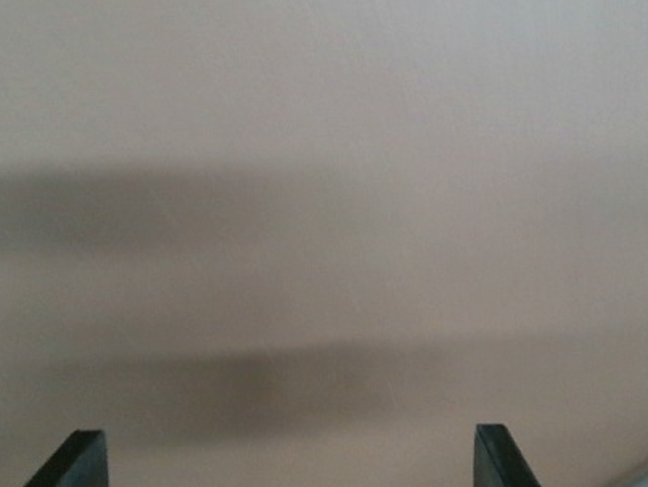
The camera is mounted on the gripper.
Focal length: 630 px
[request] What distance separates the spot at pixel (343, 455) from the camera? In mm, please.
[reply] 265 mm.
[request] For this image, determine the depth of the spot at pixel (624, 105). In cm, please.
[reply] 23.6 cm.
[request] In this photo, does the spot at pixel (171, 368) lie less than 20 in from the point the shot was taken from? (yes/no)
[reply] Yes.
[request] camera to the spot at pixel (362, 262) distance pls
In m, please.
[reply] 0.243 m.
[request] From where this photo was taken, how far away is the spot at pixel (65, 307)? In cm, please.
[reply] 23.7 cm.
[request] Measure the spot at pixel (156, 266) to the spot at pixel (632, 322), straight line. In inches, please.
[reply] 7.7 in.
